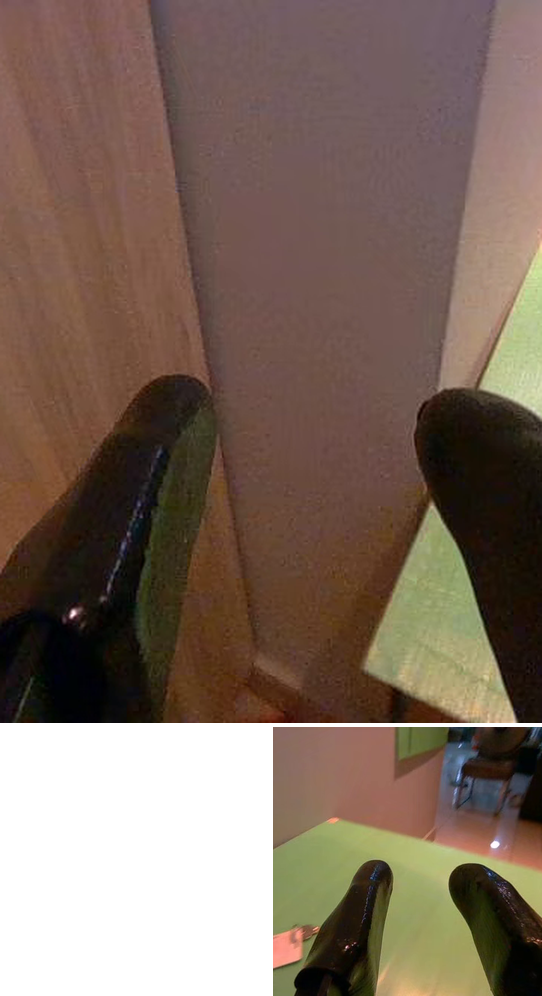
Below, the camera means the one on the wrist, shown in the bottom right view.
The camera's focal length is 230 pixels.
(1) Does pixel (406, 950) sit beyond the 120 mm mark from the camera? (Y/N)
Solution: Y
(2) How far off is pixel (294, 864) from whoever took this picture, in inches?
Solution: about 17.4 in
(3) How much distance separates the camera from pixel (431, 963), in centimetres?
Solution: about 28.6 cm
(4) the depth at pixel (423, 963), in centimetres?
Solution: about 28.5 cm
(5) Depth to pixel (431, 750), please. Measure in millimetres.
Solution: about 1030 mm
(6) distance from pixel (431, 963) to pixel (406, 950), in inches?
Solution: about 1.4 in
